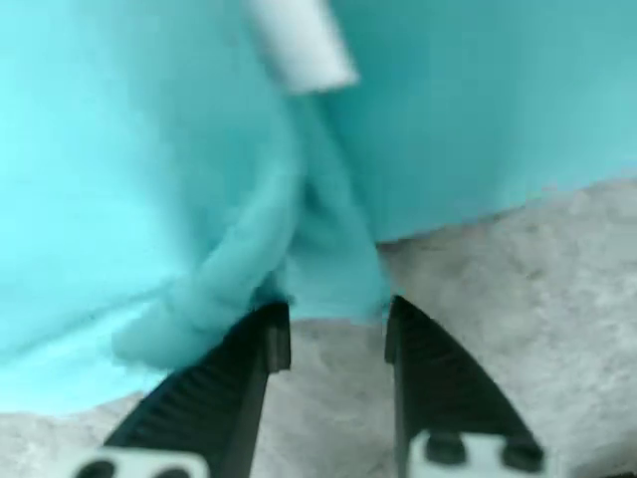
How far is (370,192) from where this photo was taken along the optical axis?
0.12 metres

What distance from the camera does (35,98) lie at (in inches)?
4.01

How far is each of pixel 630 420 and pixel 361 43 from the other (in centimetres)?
20.1

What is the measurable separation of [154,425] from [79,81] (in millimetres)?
75

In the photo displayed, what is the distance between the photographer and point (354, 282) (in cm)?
12.6

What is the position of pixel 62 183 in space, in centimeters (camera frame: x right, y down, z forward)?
(-6.2, -1.4, 11.1)

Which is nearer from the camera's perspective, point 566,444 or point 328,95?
point 328,95

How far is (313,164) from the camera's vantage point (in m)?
0.11

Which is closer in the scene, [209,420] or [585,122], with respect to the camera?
[209,420]

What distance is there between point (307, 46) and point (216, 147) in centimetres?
3.1

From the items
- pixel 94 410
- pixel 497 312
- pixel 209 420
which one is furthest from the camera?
pixel 94 410

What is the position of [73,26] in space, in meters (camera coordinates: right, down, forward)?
(-0.050, -0.044, 0.093)

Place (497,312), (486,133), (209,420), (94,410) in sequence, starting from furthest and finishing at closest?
(94,410)
(497,312)
(486,133)
(209,420)

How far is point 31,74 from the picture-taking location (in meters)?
0.10

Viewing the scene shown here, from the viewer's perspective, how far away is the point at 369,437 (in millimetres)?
195

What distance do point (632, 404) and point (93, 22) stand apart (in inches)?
9.12

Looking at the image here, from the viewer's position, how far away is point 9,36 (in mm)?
94

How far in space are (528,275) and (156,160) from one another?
114 millimetres

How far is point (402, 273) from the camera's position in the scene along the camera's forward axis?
139mm

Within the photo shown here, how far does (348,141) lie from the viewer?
10.7 centimetres

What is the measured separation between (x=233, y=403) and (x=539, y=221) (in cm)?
9.7

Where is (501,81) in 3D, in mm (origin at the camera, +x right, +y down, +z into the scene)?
(42, -36, 103)
